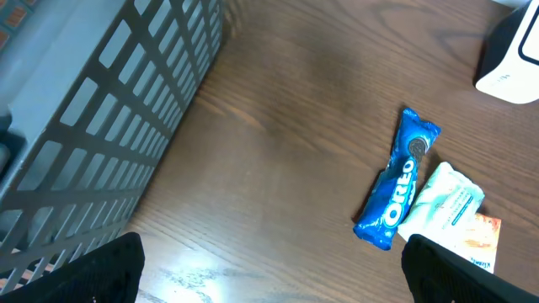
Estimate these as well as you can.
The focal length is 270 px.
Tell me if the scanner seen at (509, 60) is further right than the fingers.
Yes.
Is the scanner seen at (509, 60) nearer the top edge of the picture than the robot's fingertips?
Yes.
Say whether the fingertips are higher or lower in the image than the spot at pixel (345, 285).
Higher.
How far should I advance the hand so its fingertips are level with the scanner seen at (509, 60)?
Approx. 12.3 in.
